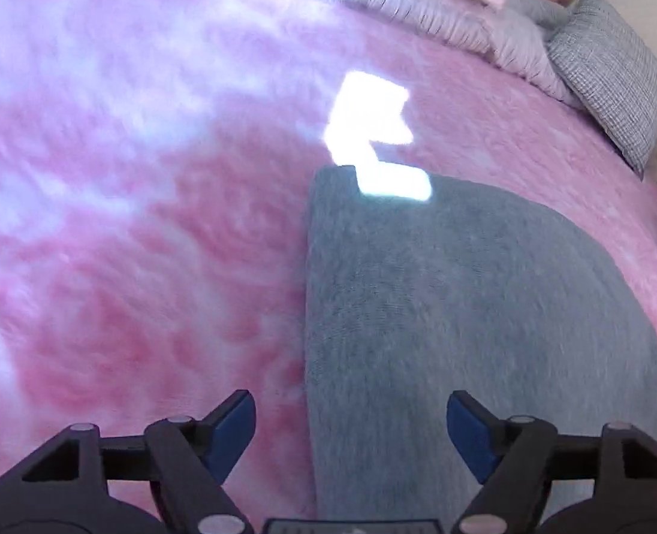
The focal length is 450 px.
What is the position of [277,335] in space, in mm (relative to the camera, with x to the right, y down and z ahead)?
(-26, 35, 225)

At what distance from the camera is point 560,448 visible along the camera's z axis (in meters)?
0.08

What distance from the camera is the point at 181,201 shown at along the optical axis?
0.26 meters

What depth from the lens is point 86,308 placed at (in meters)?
0.19

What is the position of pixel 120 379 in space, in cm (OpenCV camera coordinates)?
(-9.1, 4.7, 17.6)

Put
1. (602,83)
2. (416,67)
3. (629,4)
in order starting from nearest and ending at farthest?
1. (416,67)
2. (602,83)
3. (629,4)

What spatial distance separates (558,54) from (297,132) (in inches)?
32.62

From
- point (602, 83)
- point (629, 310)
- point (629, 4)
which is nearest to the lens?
point (629, 310)

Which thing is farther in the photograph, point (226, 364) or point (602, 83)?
point (602, 83)

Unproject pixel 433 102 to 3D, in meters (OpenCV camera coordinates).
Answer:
(0.138, -0.222, 0.561)

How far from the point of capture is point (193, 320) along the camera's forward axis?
0.689 feet

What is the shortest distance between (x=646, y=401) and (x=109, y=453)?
31.2 centimetres

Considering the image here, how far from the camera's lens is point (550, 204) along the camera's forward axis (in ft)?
1.71

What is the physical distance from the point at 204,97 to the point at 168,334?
22.5cm

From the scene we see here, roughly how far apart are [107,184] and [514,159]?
0.51 m

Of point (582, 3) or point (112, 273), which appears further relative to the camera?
point (582, 3)

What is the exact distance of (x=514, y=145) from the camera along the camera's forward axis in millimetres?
601

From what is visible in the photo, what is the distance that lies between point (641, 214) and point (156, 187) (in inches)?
35.41

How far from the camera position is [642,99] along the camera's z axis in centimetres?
87.4

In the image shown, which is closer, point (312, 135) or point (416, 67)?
point (312, 135)

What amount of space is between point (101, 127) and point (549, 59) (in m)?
0.96

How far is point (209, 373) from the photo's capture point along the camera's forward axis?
196 mm

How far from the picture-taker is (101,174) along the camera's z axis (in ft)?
0.80
